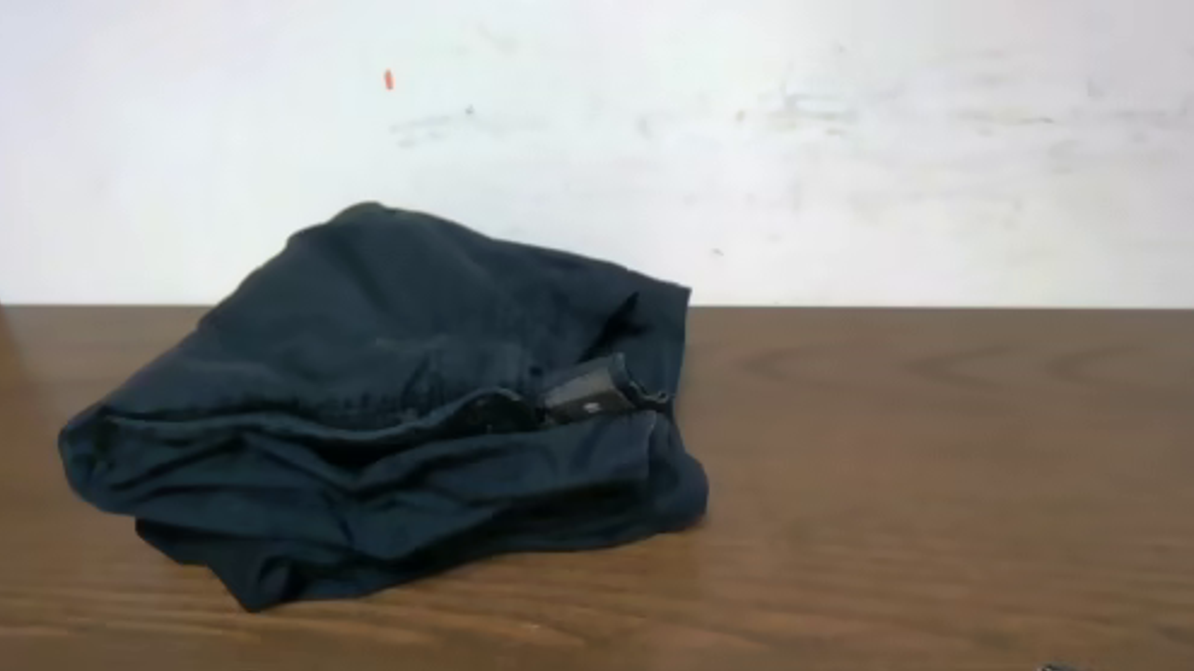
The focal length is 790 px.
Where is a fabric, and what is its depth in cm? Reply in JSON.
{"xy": [396, 423], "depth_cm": 31.6}
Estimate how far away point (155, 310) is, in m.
0.62
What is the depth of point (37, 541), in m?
0.38
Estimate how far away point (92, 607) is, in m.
0.34
